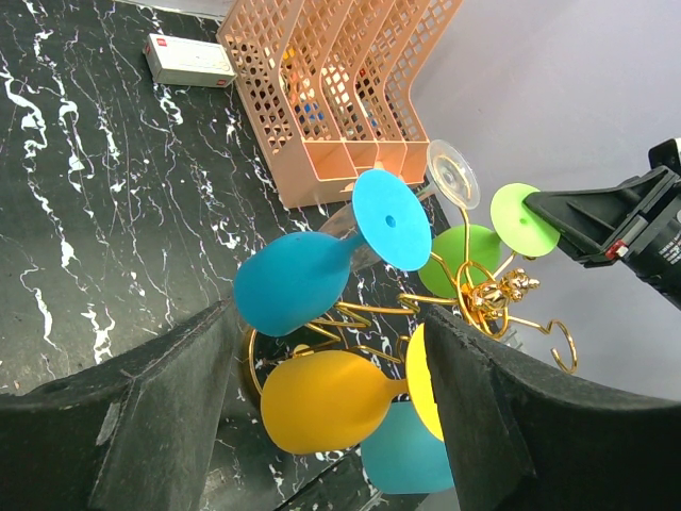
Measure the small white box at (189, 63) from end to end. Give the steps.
True span ≈ 12.0 cm
Edges: (146, 56), (233, 70)
Span in pixels = √((233 − 146)² + (70 − 56)²) = 88 px
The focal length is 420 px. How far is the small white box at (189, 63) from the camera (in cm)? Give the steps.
Distance = focal length × true span ÷ span in pixels = 420 × 12.0 ÷ 88 = 57.3 cm
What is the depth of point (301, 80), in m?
0.68
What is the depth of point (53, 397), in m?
0.07
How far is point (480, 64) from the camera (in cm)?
82.9
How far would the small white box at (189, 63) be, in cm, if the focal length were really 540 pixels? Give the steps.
Distance = focal length × true span ÷ span in pixels = 540 × 12.0 ÷ 88 = 73.6 cm
